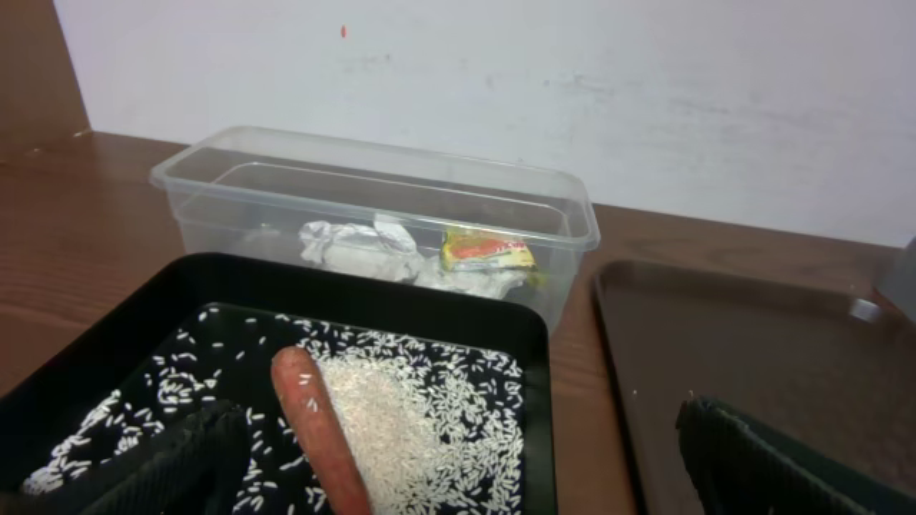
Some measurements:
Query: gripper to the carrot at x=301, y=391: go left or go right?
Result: left
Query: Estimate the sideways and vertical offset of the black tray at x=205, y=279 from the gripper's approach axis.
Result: 19.3 cm to the left; 9.6 cm down
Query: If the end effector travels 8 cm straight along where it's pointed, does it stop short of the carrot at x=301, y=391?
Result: yes
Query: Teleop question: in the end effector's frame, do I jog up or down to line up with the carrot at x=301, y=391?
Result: down
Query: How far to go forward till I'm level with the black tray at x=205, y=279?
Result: about 23.5 cm
